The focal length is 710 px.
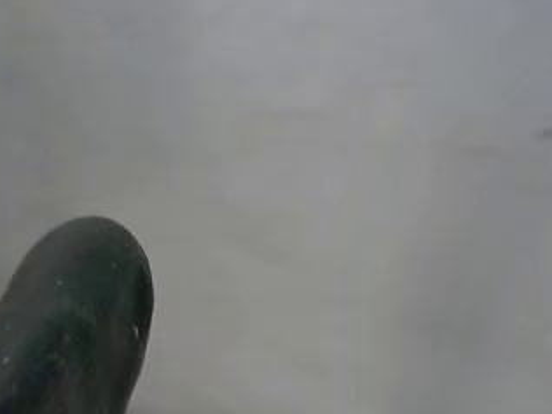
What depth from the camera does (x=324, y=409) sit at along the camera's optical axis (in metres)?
0.85

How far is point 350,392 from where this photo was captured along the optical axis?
0.82 m

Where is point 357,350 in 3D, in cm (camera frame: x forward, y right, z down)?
(79.2, 9.3, 16.4)

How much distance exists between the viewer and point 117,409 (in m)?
0.09

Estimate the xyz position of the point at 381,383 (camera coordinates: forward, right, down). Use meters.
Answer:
(0.797, 0.122, 0.204)

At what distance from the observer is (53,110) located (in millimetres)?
826

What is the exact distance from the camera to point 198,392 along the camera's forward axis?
918mm

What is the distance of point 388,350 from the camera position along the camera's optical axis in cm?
77.7

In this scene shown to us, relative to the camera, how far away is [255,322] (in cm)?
83.0

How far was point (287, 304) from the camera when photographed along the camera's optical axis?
80.5 centimetres

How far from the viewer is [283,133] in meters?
0.74

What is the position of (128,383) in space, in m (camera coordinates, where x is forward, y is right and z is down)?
(0.092, -0.019, 0.023)
